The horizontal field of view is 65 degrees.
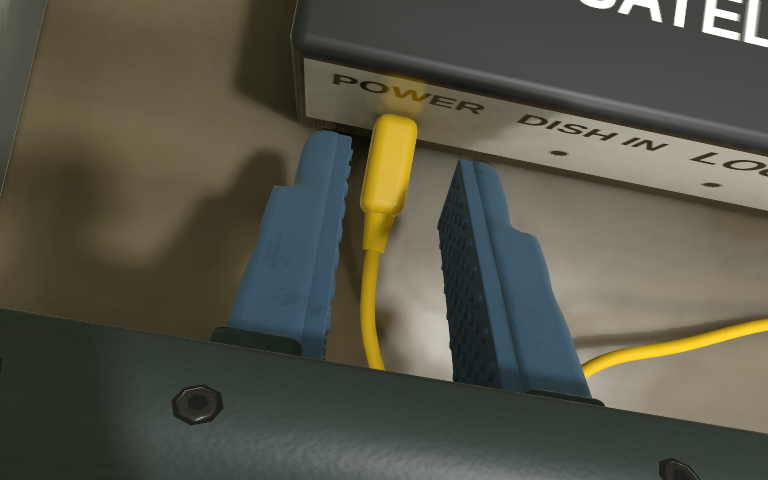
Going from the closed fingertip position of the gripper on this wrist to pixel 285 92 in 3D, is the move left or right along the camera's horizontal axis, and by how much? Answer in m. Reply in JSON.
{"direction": "left", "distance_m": 0.035}

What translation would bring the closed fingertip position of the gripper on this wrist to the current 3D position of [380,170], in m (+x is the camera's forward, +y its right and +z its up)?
(0.011, -0.004, 0.004)

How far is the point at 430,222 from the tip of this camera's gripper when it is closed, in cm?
5.1

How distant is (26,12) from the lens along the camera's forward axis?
20.5 centimetres

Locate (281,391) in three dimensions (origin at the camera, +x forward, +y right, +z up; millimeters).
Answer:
(62, -10, -15)

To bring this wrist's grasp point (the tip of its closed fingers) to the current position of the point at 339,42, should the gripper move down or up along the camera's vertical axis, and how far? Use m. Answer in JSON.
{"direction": "up", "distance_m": 0.029}

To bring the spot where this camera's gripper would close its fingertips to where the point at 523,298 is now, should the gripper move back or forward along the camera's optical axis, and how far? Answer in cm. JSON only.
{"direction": "back", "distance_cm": 4.7}

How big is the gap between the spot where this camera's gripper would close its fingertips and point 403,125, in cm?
2.1

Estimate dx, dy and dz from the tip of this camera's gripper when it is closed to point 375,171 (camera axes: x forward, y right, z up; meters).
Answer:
(0.011, -0.006, 0.004)

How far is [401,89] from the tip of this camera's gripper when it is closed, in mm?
22

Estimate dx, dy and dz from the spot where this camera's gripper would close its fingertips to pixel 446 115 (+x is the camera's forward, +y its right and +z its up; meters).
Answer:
(0.009, 0.013, 0.018)

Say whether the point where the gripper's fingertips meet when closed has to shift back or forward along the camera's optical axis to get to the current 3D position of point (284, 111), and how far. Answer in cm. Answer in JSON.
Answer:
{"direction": "forward", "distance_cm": 4.6}

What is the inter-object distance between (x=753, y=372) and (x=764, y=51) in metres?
0.117

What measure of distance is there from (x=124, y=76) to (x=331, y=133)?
9.1 centimetres

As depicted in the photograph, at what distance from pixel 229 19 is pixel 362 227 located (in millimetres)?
81

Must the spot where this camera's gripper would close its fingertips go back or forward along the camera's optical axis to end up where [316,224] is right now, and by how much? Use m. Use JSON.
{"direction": "back", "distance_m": 0.042}

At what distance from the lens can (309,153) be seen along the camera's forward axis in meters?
0.133

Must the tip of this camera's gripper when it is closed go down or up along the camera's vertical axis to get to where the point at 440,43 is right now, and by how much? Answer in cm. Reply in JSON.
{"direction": "up", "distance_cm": 3.0}

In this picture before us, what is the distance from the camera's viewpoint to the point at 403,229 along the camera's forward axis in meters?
0.199

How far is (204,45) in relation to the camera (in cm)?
19.6
